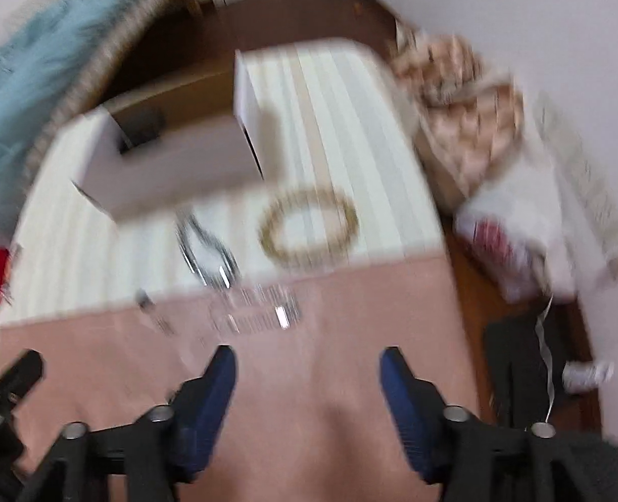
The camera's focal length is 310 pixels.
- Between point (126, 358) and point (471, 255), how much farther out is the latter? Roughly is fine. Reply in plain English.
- Point (471, 255) sits deeper in the scene than point (126, 358), by 41 cm.
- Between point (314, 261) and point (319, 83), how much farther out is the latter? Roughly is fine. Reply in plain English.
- Point (319, 83) sits deeper in the scene than point (314, 261), by 10 cm.
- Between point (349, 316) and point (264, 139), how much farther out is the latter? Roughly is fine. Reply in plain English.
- Point (264, 139) sits deeper in the scene than point (349, 316), by 9 cm.
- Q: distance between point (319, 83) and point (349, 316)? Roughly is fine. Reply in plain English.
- The distance of point (319, 83) from point (349, 316) is about 29 cm.
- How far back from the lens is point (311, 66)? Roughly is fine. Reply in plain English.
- The camera sees point (311, 66) at a depth of 37 cm.
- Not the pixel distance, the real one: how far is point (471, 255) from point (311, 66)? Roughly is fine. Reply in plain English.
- The straight-line distance between point (471, 255) and point (311, 66) is 52 cm.
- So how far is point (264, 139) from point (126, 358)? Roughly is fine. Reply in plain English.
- The distance of point (264, 139) from point (126, 358) is about 26 cm.
